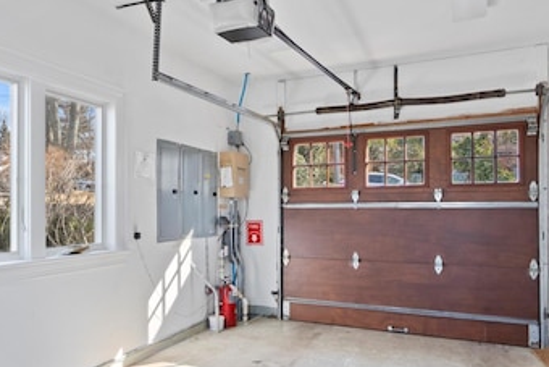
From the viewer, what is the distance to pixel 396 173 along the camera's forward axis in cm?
523

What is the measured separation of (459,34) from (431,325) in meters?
2.70

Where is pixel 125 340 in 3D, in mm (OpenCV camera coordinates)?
(-1180, 1231, 3736)

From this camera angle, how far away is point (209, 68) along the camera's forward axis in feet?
17.0

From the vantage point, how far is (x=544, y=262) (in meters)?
4.75

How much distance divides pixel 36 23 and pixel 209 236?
9.16ft

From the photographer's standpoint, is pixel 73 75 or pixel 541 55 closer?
pixel 73 75

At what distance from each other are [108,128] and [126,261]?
105 centimetres

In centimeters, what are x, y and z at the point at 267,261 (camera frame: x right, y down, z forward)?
(-11, 89, 568)

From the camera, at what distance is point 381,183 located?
17.3 feet

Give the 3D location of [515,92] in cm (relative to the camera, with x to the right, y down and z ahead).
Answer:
(216, -81, 487)

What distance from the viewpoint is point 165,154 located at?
442cm

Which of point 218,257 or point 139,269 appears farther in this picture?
point 218,257

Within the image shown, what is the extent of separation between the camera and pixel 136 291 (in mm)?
3907

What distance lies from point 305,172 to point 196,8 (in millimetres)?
2452

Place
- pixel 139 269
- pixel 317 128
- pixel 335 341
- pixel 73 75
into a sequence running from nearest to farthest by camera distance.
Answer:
pixel 73 75 < pixel 139 269 < pixel 335 341 < pixel 317 128

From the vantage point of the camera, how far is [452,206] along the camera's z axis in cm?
501

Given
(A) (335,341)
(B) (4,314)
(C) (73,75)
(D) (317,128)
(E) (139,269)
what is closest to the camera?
(B) (4,314)

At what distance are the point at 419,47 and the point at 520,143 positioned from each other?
1.28 meters

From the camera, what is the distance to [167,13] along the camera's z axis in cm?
368

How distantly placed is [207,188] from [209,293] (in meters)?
1.11

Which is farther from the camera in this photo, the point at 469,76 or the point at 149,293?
the point at 469,76

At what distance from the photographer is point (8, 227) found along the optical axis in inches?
115
